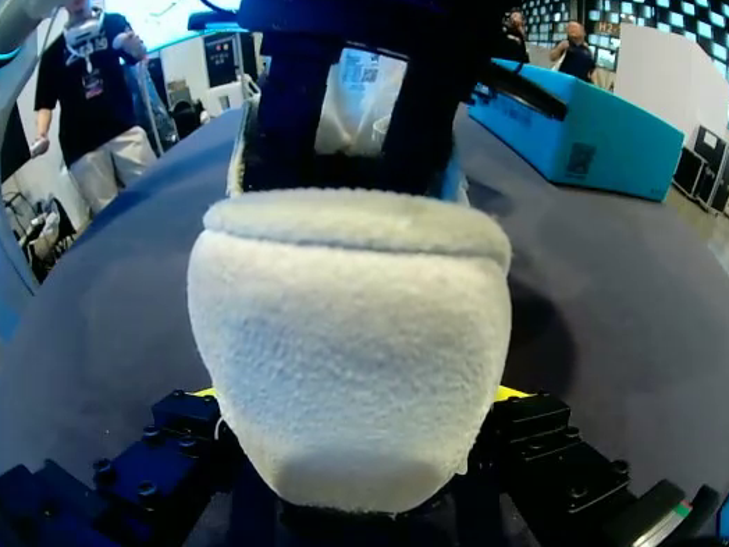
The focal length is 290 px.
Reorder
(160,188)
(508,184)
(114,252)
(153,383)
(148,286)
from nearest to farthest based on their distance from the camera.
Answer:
(153,383)
(148,286)
(114,252)
(508,184)
(160,188)

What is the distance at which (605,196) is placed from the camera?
0.289 m

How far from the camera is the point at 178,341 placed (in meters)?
0.154

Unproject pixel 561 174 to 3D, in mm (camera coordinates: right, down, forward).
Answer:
(248, -124, 294)

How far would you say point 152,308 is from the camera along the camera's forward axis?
0.173 metres

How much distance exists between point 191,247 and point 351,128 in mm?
169

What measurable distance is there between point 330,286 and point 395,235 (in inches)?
0.50

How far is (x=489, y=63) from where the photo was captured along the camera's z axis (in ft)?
0.241

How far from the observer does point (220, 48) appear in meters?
3.213

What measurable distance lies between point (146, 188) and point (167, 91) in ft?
9.801

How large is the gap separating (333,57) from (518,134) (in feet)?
1.315

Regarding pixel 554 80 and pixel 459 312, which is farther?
pixel 554 80

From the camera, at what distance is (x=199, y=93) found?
336.0 centimetres

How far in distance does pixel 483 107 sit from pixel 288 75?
0.526 m

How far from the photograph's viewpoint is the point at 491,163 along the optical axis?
338 mm

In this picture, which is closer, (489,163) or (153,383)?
(153,383)

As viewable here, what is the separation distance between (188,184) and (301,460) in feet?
1.271

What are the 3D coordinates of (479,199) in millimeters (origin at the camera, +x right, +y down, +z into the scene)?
(113, -72, 267)

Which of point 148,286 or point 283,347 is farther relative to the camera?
point 148,286

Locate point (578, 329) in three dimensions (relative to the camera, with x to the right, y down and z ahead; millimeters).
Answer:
(140, 37, 152)

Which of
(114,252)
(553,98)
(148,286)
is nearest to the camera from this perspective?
(553,98)

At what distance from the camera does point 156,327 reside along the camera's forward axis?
0.161 metres

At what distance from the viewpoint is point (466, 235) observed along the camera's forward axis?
1.83 inches
